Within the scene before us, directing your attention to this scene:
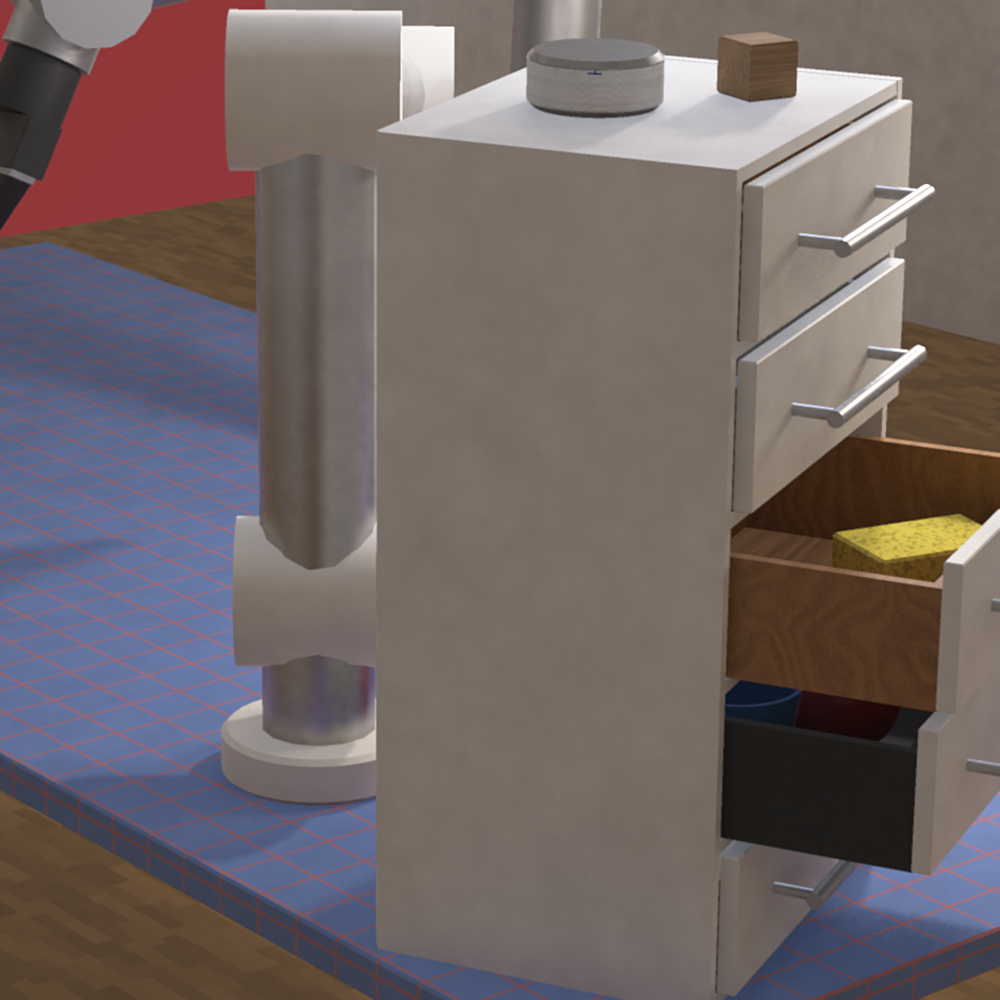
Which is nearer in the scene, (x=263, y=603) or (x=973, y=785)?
(x=973, y=785)

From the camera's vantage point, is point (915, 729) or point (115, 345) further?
point (115, 345)

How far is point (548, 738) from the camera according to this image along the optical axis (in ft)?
7.098

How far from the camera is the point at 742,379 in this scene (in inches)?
80.99

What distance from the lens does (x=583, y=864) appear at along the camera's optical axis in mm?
2178

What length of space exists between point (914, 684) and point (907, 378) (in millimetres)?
4599

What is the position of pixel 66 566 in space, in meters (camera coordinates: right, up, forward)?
(-0.365, -0.056, 2.966)

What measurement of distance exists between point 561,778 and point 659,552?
6.59 inches

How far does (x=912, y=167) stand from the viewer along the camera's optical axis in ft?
22.727

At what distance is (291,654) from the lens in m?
2.473

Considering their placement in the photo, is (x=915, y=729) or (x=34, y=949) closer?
(x=915, y=729)

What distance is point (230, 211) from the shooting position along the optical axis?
25.777ft

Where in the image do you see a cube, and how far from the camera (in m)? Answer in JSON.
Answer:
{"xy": [757, 66], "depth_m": 2.188}

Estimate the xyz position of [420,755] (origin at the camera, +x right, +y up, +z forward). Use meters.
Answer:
(-0.050, -0.160, 2.205)

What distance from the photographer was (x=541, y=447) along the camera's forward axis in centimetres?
210.9

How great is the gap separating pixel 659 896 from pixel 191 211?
5812 mm

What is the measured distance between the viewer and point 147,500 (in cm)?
313.9

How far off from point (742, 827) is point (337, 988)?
203.6 centimetres
